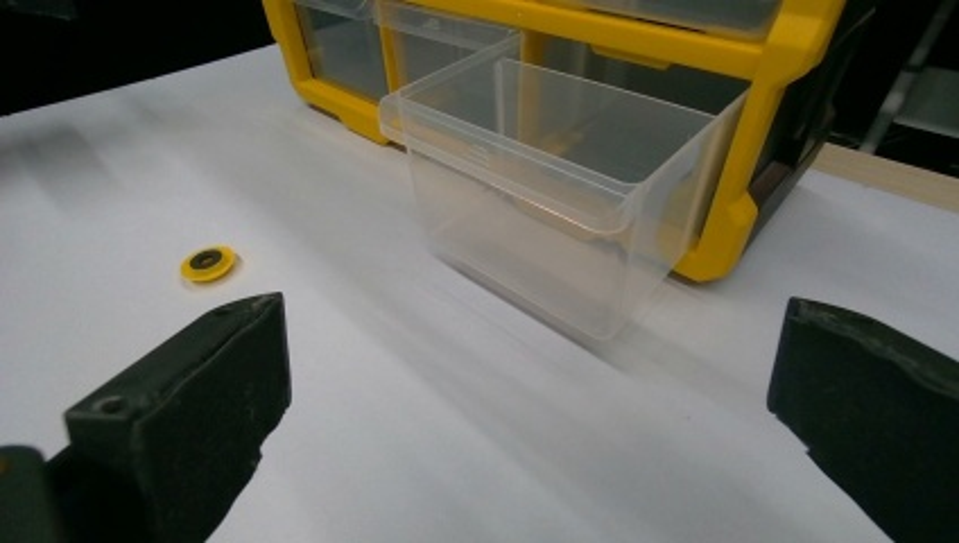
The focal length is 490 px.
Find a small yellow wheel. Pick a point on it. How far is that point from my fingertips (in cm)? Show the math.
Where the fingertips would meet: pixel (517, 300), depth ≈ 11.2 cm
Small yellow wheel: pixel (209, 265), depth ≈ 28.1 cm
Forward = object depth - fingertip depth = 28.1 - 11.2 = 16.9 cm
Right of the fingertips ≈ -16.4 cm
Down from the fingertips ≈ -1.0 cm
Straight-line distance = sqrt(forward^2 + right^2 + down^2) = sqrt(16.9^2 + (-16.4)^2 + (-1.0)^2) = 23.6 cm
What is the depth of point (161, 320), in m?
0.258
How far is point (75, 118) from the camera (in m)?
0.454
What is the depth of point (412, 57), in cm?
33.4
